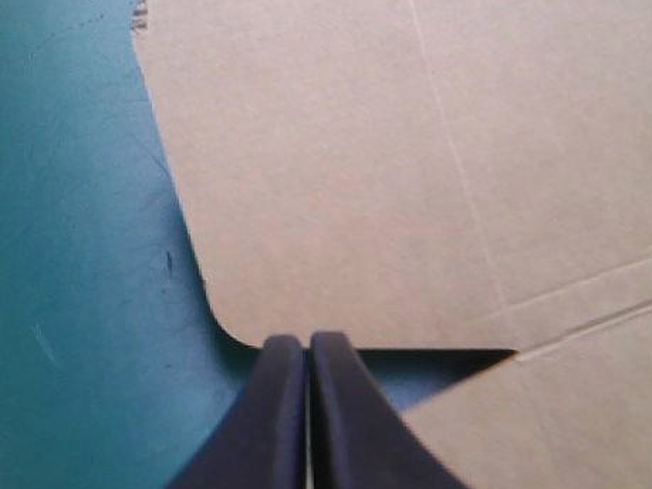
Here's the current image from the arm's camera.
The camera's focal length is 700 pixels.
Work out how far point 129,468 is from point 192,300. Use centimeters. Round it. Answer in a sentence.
The distance from point 129,468 to point 192,300 is 6 centimeters.
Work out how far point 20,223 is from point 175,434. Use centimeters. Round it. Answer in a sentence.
The distance from point 20,223 to point 175,434 is 11 centimeters.
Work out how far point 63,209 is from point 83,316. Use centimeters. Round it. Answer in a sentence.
The distance from point 63,209 to point 83,316 is 5 centimeters.
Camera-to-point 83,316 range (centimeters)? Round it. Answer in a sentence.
Looking through the camera, point 83,316 is about 27 centimeters away.
